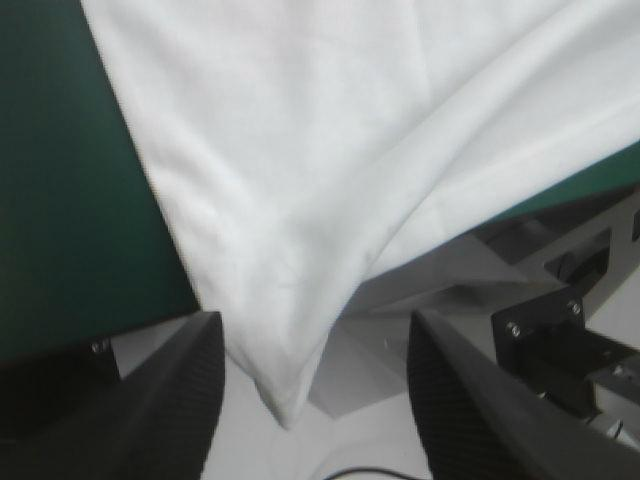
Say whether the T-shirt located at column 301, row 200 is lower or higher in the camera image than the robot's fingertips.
Higher
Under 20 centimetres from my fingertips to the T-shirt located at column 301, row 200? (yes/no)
Yes
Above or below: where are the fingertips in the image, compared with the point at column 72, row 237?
Below
